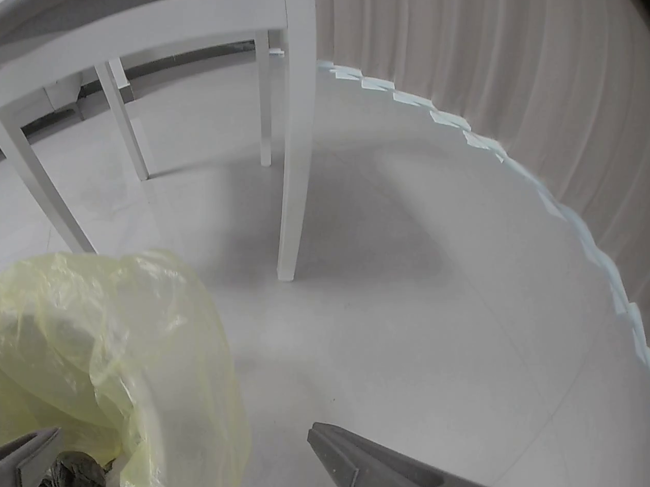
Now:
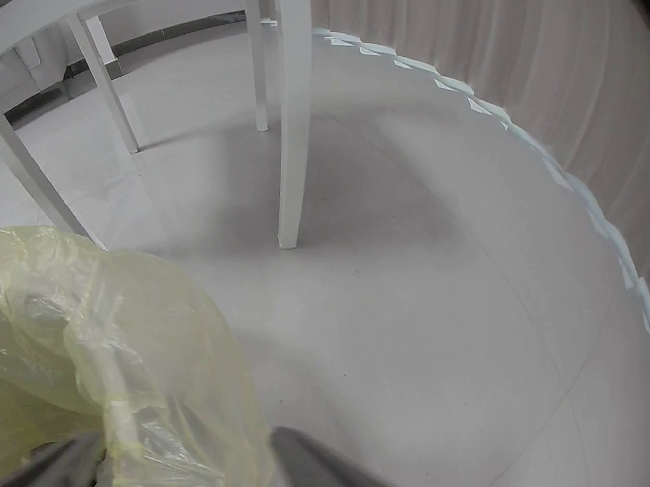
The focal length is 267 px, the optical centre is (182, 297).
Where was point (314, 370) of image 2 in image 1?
[306, 394]
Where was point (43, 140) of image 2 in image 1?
[55, 159]
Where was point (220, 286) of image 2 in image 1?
[222, 313]
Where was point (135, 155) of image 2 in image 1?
[145, 183]
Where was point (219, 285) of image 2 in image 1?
[221, 312]
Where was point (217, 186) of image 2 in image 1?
[222, 218]
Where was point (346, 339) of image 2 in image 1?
[336, 366]
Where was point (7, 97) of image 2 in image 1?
[23, 113]
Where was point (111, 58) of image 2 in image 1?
[124, 82]
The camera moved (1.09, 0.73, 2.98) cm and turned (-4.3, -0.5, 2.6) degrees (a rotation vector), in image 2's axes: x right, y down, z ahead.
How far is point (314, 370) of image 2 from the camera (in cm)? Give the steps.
Match in image 1: (306, 394)
Lens distortion: too large to triangulate
Estimated depth ≈ 29.9 cm
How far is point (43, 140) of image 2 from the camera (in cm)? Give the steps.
Match in image 1: (55, 159)
Lens distortion: too large to triangulate
Estimated depth ≈ 93.3 cm
